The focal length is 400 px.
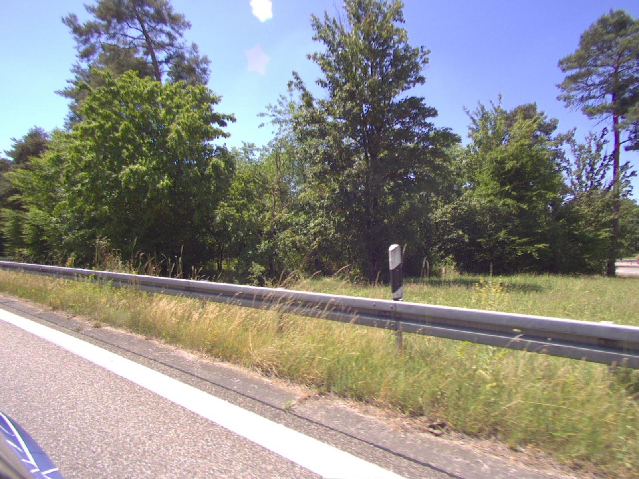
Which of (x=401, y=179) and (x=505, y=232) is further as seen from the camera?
(x=505, y=232)

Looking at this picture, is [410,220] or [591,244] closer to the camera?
[410,220]

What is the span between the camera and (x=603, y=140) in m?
26.0

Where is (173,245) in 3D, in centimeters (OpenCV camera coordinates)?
(-501, 20, 1394)

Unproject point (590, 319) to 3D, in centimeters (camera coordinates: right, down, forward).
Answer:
(478, 138, 686)

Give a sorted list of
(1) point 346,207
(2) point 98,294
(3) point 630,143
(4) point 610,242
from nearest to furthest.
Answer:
(2) point 98,294, (1) point 346,207, (4) point 610,242, (3) point 630,143

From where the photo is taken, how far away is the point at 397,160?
1332cm

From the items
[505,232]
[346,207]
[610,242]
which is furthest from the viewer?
[610,242]

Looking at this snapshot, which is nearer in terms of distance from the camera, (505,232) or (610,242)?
(505,232)

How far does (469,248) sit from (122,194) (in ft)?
53.7

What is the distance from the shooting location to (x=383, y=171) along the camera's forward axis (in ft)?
42.9

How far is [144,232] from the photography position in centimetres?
1327

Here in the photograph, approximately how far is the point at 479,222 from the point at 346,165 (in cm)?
1254

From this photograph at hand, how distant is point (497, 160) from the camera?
67.1ft

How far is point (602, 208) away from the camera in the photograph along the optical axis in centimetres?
2513

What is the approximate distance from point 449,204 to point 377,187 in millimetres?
8476

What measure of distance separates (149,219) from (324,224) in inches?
276

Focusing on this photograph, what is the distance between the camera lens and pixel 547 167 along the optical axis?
20.2 metres

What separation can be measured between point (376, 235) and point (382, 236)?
63 cm

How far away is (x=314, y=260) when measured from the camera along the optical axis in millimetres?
18473

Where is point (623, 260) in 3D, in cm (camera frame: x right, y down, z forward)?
(2013, 132, 2570)

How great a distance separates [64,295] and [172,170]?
5311mm

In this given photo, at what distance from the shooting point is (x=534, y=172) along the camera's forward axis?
20.3m
